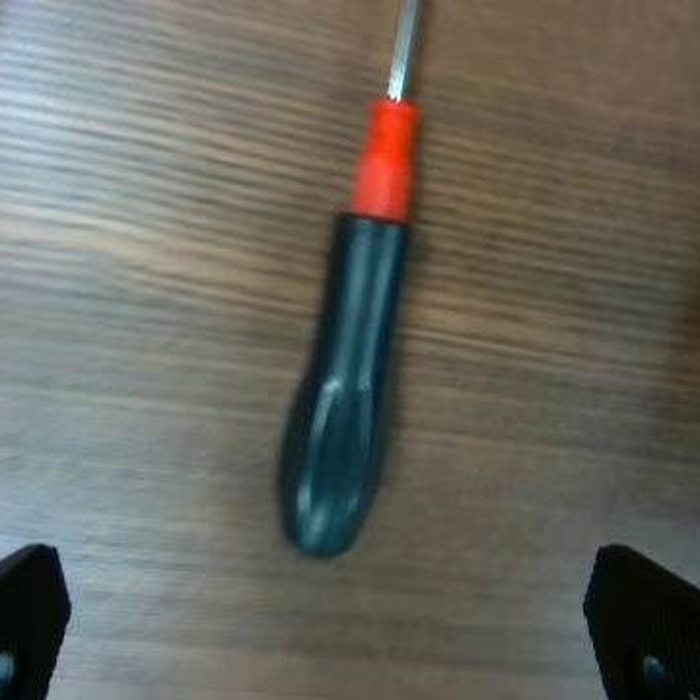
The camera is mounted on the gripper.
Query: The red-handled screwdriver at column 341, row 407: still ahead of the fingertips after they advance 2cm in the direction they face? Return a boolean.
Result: true
